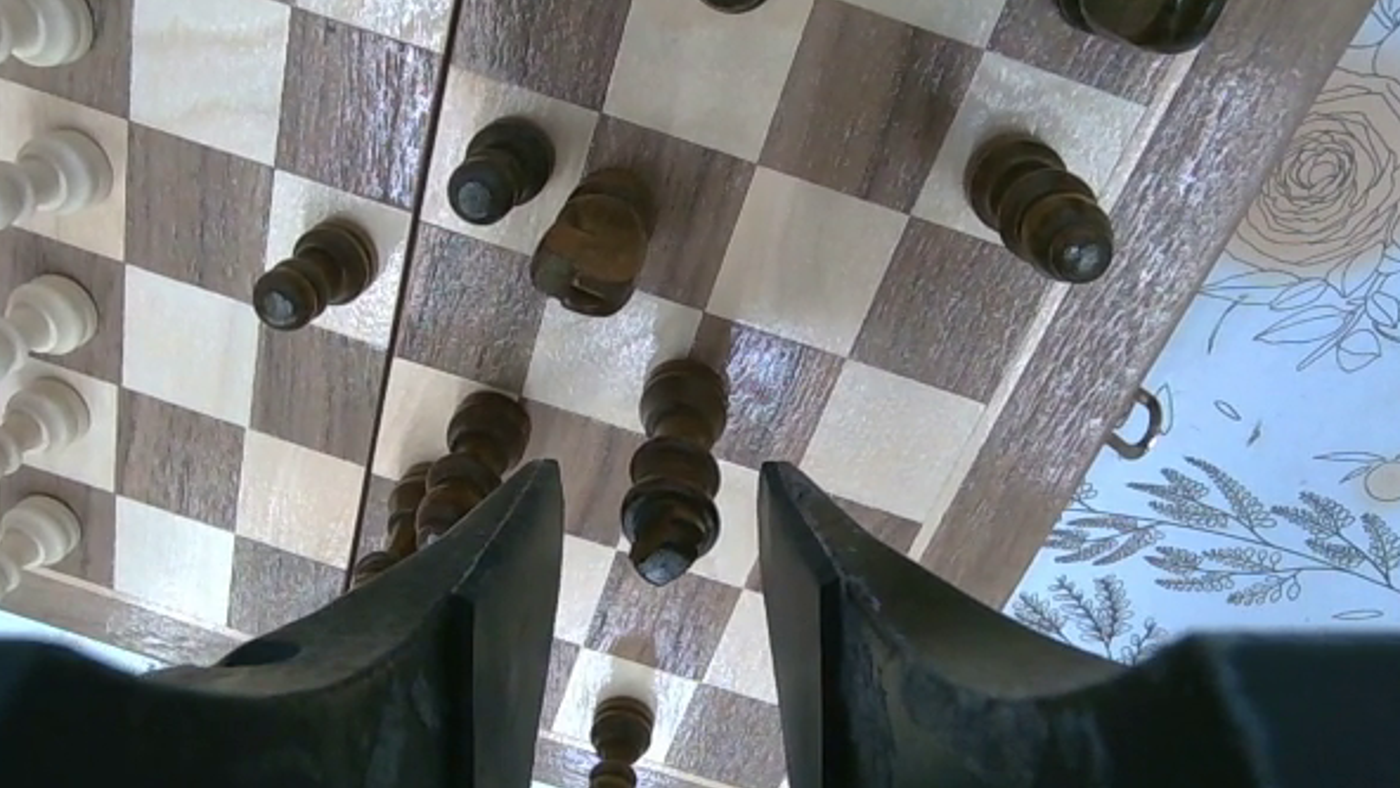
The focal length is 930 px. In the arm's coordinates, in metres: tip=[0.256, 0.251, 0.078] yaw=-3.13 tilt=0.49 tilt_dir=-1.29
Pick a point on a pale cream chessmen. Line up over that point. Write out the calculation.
Pale cream chessmen: pixel (48, 315)
Where the gripper would land: (653, 488)
Gap right in the image ~ -0.129 m
Gap up in the image ~ 0.014 m
Image right, in the arm's axes = (cos(yaw), sin(yaw)) = (cos(-3.13), sin(-3.13)) = (-1.000, -0.012)
Image up, in the arm's axes = (-sin(yaw), cos(yaw)) = (0.012, -1.000)
Move = gap right * image right + gap up * image up = -0.129 * (-1.000, -0.012) + 0.014 * (0.012, -1.000) = (0.129, -0.012) m
New position = tip + move = (0.256, 0.251) + (0.129, -0.012) = (0.385, 0.239) m
Length of the move = sqrt(0.129**2 + (-0.012)**2) = 0.130 m
Lined up before moving (within 0.02 m)? 0.130 >= 0.02, so no
